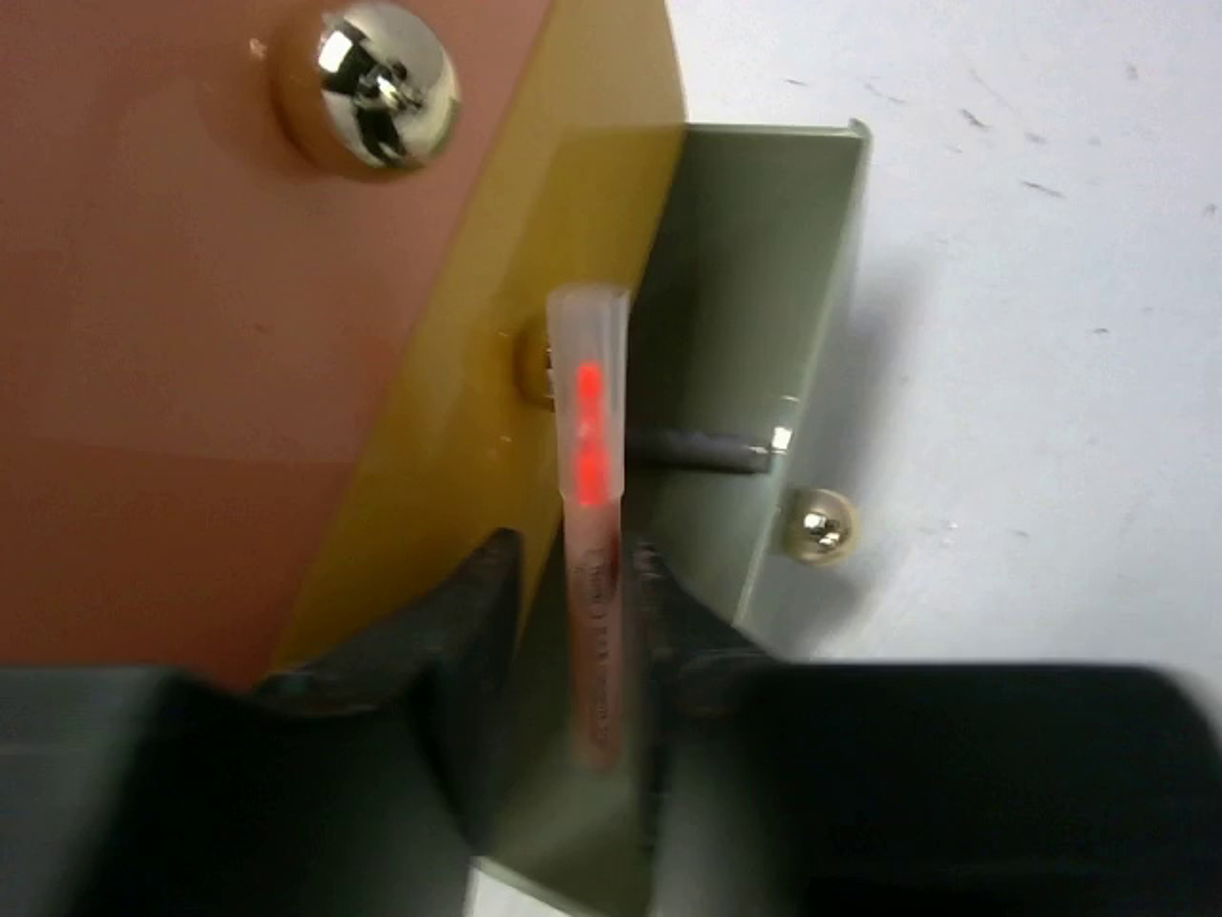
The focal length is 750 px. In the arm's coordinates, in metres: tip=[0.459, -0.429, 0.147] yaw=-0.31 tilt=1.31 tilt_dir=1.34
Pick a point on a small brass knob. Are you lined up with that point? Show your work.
Small brass knob: at (363, 75)
Going straight down, the gripper lands at: (569, 550)
Gap right in the picture ≈ -0.002 m
Gap up in the picture ≈ 0.036 m
Picture right, in the arm's axes = (cos(yaw), sin(yaw)) = (cos(-0.31), sin(-0.31)) = (0.952, -0.305)
Picture up, in the arm's axes = (-sin(yaw), cos(yaw)) = (0.305, 0.952)
Move = gap right × picture right + gap up × picture up = -0.002 × (0.952, -0.305) + 0.036 × (0.305, 0.952) = (0.009, 0.035) m
Goal = tip + move = (0.459, -0.429) + (0.009, 0.035) = (0.468, -0.394) m
Distance to move = √(0.009² + 0.035²) = 0.036 m
Lined up (within 0.02 m)? 0.036 ≥ 0.02, so no
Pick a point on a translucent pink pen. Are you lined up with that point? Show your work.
Translucent pink pen: at (587, 316)
Going straight down, the gripper lands at: (569, 550)
Gap right in the picture ≈ 0.014 m
Gap up in the picture ≈ 0.030 m
Picture right, in the arm's axes = (cos(yaw), sin(yaw)) = (cos(-0.31), sin(-0.31)) = (0.952, -0.305)
Picture up, in the arm's axes = (-sin(yaw), cos(yaw)) = (0.305, 0.952)
Move = gap right × picture right + gap up × picture up = 0.014 × (0.952, -0.305) + 0.030 × (0.305, 0.952) = (0.022, 0.024) m
Goal = tip + move = (0.459, -0.429) + (0.022, 0.024) = (0.481, -0.405) m
Distance to move = √(0.022² + 0.024²) = 0.033 m
Lined up (within 0.02 m)? 0.033 ≥ 0.02, so no
